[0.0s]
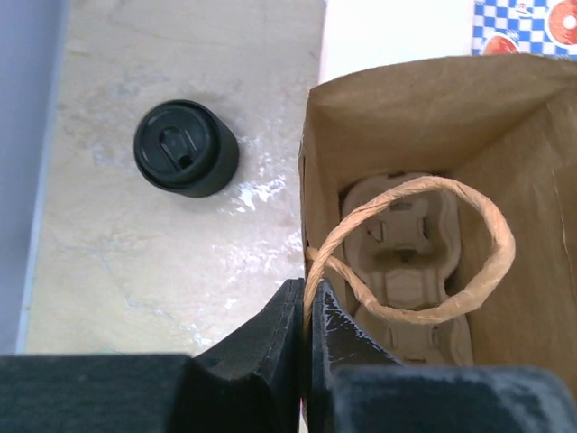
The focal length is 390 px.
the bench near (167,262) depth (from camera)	42.7 centimetres
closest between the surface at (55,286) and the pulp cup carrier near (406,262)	The pulp cup carrier near (406,262)
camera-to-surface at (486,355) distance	27.1 centimetres
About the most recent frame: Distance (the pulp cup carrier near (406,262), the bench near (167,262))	24.9 centimetres
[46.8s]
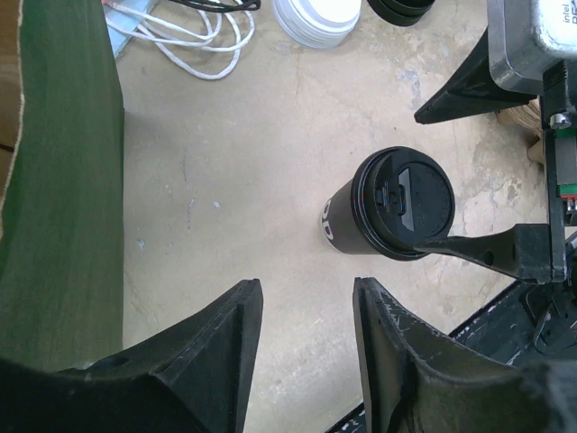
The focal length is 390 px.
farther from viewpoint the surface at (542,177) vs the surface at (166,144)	The surface at (542,177)
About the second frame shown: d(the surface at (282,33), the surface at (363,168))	21.3 centimetres
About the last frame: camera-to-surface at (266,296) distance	35.9 centimetres
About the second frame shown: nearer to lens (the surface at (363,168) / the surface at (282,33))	The surface at (363,168)
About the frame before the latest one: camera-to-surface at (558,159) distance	16.0 centimetres
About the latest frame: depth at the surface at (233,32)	39.5 centimetres
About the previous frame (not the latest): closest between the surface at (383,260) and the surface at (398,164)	The surface at (398,164)
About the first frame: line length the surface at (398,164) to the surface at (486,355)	15.8 centimetres
